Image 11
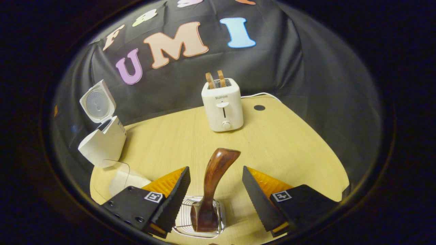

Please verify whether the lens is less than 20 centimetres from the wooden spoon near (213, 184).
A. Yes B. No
A
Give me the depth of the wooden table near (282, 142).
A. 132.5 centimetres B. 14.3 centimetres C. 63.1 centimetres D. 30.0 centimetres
D
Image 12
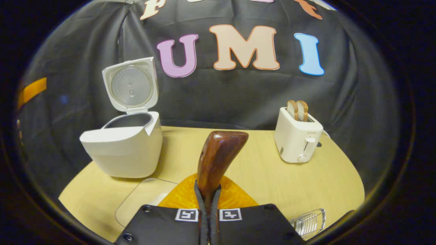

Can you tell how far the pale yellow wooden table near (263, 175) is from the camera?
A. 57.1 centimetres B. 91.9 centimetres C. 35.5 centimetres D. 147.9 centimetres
C
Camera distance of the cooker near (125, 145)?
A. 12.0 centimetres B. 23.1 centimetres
B
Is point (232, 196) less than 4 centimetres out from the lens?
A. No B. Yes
A
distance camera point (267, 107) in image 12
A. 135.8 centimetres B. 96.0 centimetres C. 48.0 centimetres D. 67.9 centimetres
D
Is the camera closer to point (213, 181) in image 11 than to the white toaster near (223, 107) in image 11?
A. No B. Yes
B
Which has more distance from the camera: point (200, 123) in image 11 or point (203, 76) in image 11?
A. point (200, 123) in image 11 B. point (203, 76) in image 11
B
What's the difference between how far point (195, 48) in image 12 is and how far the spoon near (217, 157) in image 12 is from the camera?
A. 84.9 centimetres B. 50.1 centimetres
B
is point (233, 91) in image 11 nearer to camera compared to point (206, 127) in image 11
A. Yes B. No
A
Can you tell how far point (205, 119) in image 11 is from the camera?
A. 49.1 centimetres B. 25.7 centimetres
A
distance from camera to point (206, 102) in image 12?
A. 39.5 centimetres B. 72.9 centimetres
B
